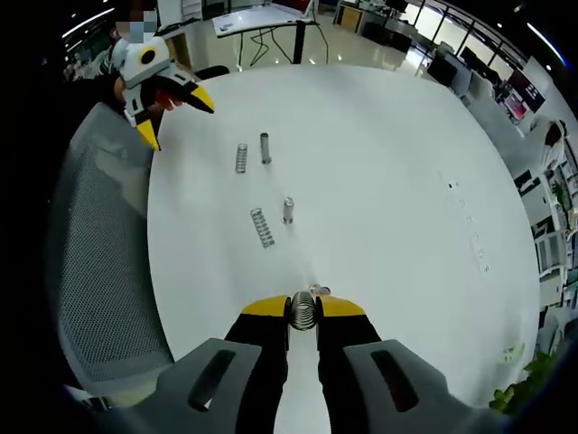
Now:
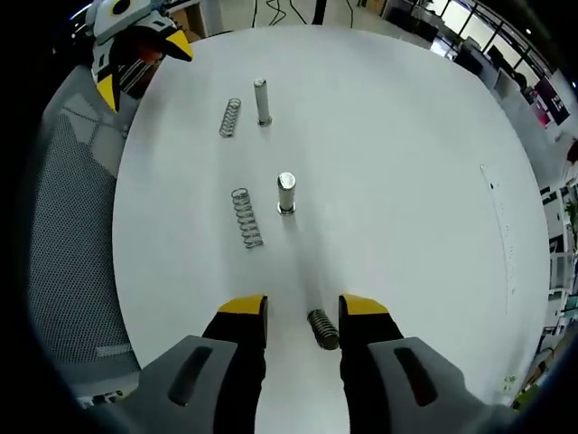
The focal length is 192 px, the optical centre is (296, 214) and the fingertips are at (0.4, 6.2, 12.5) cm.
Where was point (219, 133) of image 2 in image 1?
[235, 170]
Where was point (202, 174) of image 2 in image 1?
[226, 201]
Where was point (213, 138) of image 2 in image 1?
[230, 174]
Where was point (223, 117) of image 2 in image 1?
[236, 158]
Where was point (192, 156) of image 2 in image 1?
[216, 188]
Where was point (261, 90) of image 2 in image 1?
[264, 139]
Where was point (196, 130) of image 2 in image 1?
[215, 167]
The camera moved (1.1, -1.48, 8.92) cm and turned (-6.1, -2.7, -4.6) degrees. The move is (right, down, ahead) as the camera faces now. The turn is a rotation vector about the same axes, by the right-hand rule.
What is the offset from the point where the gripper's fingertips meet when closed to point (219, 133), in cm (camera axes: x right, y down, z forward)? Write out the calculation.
In image 1: (235, 170)
Lens distortion: too large to triangulate
Depth by eye ~ 19.3 cm
Right of the camera ~ -8.7 cm
Down from the camera ~ -9.3 cm
Offset = (right, down, depth) - fingertips = (-8.7, -9.3, 19.3) - (0.4, 6.2, 12.5) = (-9.1, -15.5, 6.8) cm
If I closed now, would that point be between the fingertips? no
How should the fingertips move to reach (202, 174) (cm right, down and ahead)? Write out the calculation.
In image 1: (226, 201)
Lens distortion: too large to triangulate
Depth by eye ~ 17.9 cm
Right of the camera ~ -9.7 cm
Down from the camera ~ -4.1 cm
Offset = (right, down, depth) - fingertips = (-9.7, -4.1, 17.9) - (0.4, 6.2, 12.5) = (-10.1, -10.3, 5.4) cm
If I closed now, would that point be between the fingertips? no
